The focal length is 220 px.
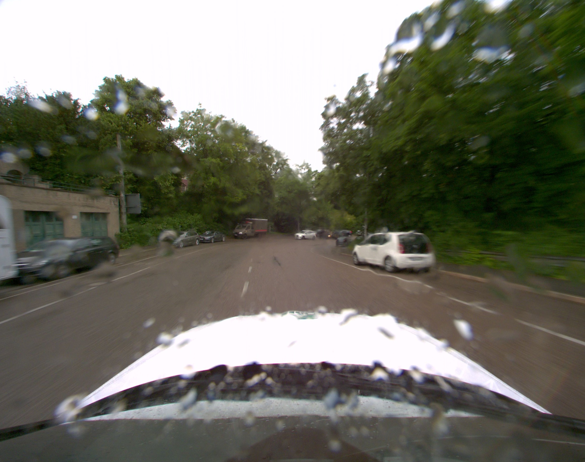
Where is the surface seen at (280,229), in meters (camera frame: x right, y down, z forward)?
(-3.69, -0.10, 51.73)

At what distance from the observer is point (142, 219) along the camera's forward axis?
21249mm

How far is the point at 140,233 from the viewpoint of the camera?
768 inches

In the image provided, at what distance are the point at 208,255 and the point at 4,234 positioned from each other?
334 inches

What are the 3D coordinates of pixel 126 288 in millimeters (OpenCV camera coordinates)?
(-4917, 1674, 6320)

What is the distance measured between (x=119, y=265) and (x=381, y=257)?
12.3 metres

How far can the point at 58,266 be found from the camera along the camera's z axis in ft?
25.6

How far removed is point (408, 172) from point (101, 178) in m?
22.9

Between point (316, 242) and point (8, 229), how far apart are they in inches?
1095

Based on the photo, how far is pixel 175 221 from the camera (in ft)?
78.3

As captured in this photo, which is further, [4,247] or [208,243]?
[208,243]

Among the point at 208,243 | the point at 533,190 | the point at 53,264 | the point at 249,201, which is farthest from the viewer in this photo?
the point at 249,201

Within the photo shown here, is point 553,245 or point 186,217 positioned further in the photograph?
point 186,217

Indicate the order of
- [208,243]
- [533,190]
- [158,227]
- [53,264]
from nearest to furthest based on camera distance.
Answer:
[53,264]
[533,190]
[158,227]
[208,243]

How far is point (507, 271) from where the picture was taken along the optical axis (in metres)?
6.68

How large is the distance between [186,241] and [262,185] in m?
18.9

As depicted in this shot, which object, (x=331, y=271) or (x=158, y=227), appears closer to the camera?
(x=331, y=271)

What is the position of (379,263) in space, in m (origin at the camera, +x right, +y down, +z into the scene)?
(3.18, 1.29, 8.37)

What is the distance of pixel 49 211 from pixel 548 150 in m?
23.9

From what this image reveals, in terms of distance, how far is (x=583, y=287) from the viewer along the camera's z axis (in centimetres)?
472

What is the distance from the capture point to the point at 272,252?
1611 centimetres

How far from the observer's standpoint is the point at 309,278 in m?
7.01

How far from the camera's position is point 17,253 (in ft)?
20.5
